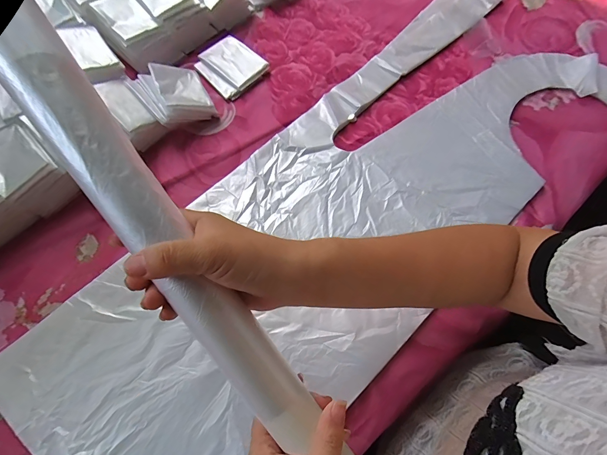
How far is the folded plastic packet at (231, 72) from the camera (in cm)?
45.6
